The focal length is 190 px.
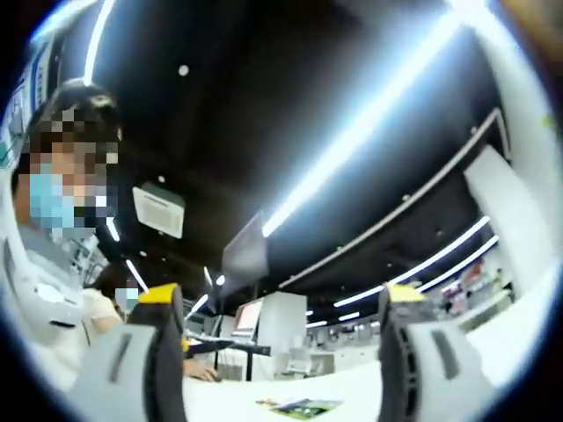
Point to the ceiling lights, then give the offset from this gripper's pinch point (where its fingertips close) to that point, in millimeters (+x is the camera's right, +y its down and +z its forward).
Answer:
(352, 140), offset (696, -728, 1498)

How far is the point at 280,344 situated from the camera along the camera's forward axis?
3.739 metres

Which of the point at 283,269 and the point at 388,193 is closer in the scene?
the point at 388,193

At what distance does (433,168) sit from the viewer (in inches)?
78.18

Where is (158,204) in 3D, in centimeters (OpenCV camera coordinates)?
(-189.8, -6.6, 243.5)

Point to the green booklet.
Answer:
(299,407)

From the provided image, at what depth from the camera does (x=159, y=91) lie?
4.818 feet

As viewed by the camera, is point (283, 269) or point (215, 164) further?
point (283, 269)

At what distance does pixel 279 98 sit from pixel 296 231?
2.137 metres

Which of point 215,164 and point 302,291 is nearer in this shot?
point 215,164

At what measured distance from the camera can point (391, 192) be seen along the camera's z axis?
94.76 inches

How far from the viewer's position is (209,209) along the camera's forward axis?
2712 mm

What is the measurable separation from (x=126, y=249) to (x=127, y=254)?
399 mm

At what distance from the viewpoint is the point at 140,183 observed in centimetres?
237.6

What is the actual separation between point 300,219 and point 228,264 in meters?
1.796

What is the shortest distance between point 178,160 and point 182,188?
47.6 centimetres

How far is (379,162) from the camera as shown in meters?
2.095

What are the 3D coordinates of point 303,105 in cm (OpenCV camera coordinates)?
(23.4, -105.7, 167.7)

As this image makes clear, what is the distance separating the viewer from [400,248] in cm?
320.0
